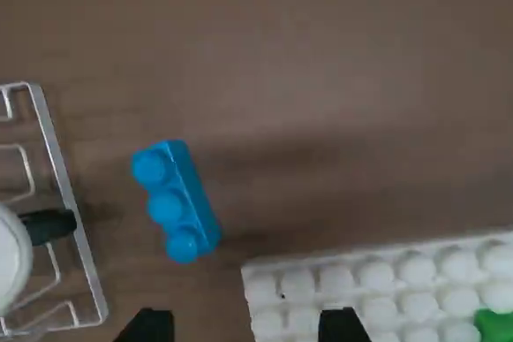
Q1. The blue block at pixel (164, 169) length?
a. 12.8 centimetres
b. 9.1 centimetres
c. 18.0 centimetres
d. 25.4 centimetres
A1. b.

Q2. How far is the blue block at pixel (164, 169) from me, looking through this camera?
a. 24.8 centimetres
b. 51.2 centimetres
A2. a.

